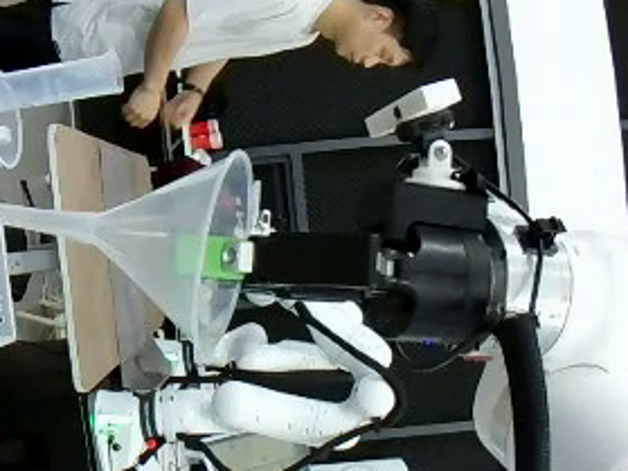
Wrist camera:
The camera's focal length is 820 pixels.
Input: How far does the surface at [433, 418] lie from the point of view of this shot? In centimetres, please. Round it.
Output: 446
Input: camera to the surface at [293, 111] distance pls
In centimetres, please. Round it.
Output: 485
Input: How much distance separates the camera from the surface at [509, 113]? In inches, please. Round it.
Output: 174
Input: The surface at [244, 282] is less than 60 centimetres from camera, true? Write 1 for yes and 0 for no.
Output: 1
